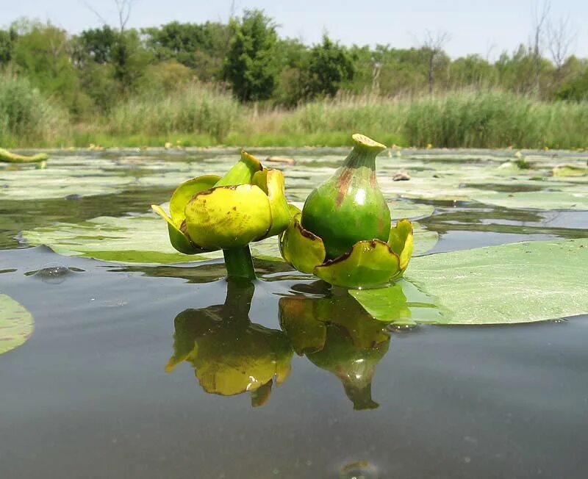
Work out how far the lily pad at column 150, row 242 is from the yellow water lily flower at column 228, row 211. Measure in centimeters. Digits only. 10.8
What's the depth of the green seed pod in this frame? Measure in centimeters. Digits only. 25.4
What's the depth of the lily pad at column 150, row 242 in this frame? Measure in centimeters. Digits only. 33.8
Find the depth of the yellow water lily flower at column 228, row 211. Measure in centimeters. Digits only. 23.8
